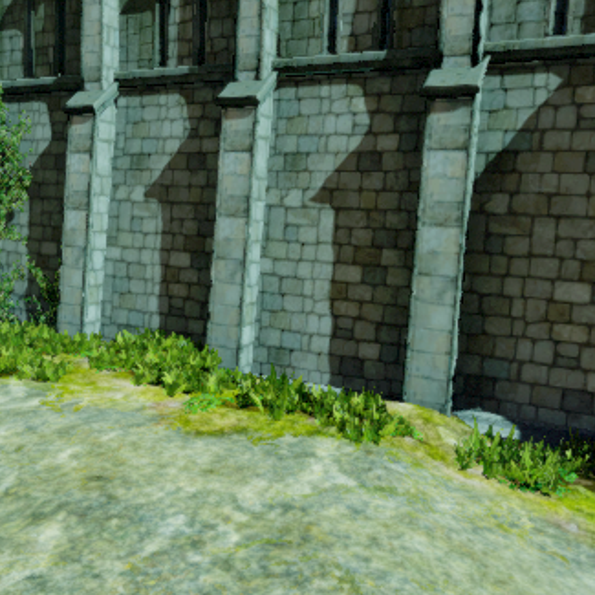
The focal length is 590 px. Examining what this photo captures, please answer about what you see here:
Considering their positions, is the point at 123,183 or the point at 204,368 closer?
the point at 204,368

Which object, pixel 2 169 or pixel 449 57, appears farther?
pixel 2 169

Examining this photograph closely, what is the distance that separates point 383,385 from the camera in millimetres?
9714

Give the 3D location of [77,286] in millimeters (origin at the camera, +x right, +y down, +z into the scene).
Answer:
(-4427, -232, 12046)

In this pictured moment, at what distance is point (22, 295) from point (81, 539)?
32.7 ft

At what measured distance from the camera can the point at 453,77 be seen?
8638 millimetres

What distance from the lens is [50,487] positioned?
18.7 feet

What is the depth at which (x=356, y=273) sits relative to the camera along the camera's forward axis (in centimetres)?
992

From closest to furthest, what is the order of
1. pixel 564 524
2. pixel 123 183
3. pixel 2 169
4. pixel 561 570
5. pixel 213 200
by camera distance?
1. pixel 561 570
2. pixel 564 524
3. pixel 213 200
4. pixel 123 183
5. pixel 2 169

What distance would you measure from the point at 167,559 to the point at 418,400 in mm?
5324

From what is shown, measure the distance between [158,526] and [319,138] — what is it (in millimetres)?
7216

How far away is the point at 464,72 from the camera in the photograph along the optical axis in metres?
8.66

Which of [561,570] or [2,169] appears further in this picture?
[2,169]

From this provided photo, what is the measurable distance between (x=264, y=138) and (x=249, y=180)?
886 mm

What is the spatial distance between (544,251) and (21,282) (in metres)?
11.1

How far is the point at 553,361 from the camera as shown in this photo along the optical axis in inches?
337

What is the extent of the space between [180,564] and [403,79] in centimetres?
802

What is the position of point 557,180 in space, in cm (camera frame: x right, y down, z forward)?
(386, -174, 851)

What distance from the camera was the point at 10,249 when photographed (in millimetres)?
13628

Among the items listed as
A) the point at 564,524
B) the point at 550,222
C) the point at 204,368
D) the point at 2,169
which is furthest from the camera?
the point at 2,169

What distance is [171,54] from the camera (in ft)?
38.2

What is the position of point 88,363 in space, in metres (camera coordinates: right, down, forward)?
(-3.48, 1.10, 9.98)

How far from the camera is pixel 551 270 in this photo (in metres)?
8.54
